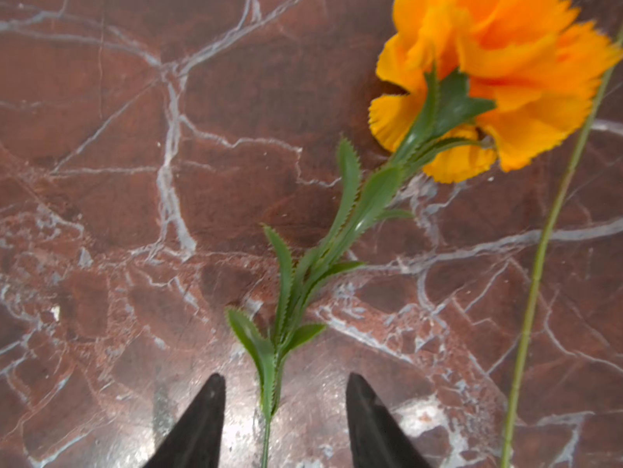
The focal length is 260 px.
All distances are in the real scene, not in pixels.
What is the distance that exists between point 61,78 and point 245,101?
8.6cm

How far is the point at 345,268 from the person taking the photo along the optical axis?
0.430 feet

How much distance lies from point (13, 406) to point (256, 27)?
0.21 meters

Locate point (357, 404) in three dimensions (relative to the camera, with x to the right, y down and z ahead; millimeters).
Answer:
(14, 50, 84)

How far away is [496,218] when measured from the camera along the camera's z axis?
0.14 m

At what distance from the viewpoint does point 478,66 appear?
87mm

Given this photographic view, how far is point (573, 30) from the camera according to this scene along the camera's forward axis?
0.08 meters

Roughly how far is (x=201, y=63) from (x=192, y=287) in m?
0.10

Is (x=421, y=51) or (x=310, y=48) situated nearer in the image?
(x=421, y=51)

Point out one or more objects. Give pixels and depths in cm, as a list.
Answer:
- orange marigold [485, 81]: 9.2 cm
- thin bare green stem [549, 226]: 14.2 cm

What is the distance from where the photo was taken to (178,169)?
119 mm

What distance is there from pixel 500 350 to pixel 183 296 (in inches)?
6.35

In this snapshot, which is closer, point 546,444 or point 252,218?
point 252,218

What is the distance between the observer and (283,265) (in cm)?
12.3

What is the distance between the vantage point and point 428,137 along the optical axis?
0.11m

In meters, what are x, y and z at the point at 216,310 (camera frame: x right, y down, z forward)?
(-0.047, 0.035, 0.125)

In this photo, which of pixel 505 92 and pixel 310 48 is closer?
pixel 505 92

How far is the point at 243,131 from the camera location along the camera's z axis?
0.12 meters
